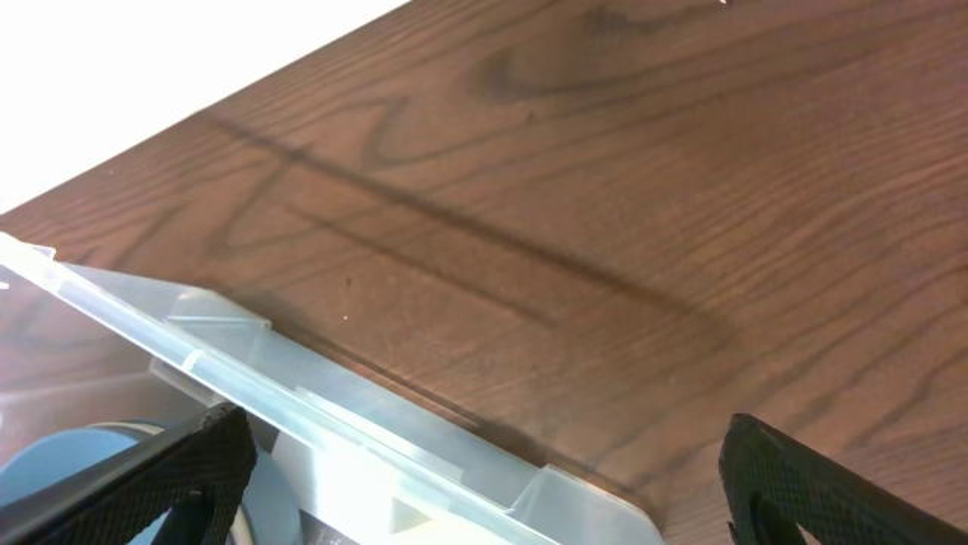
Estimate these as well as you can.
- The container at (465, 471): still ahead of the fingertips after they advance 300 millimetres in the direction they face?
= No.
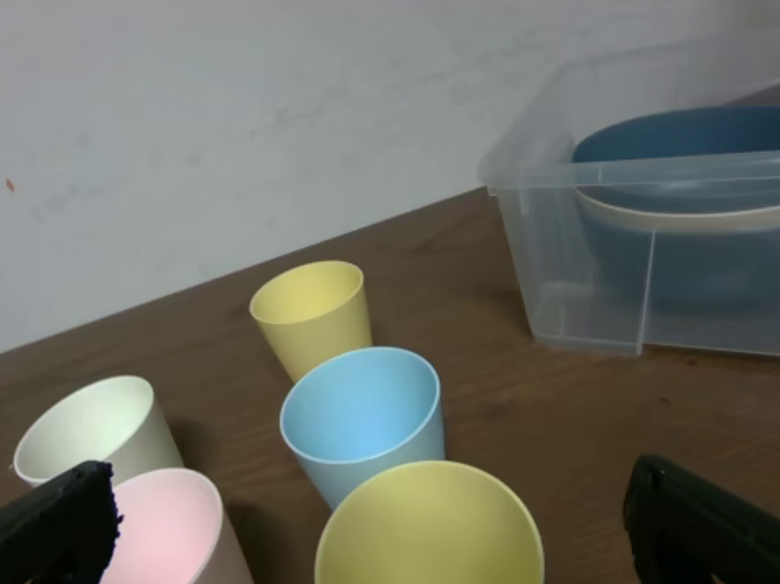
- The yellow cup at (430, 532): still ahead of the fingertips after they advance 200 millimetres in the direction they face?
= No.
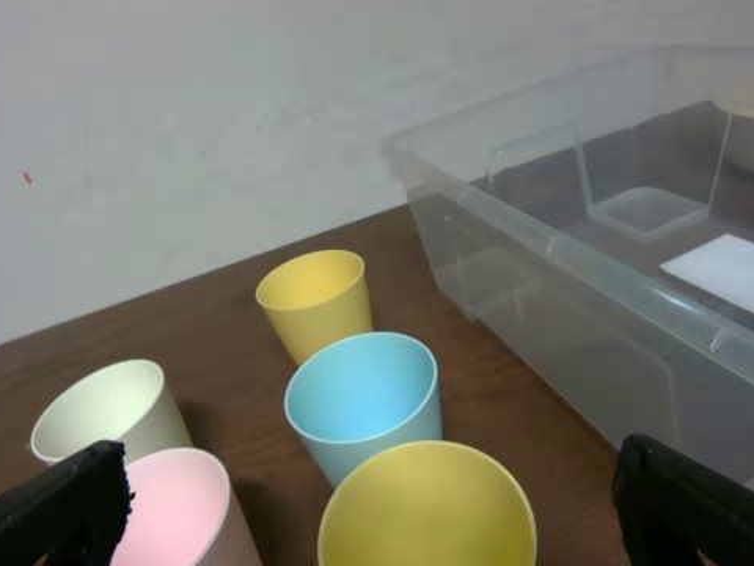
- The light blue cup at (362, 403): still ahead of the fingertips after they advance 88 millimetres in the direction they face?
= Yes.
